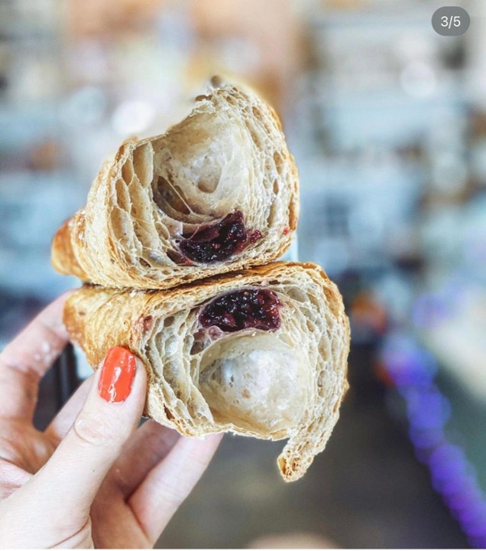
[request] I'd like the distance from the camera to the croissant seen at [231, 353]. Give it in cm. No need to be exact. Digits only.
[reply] 26
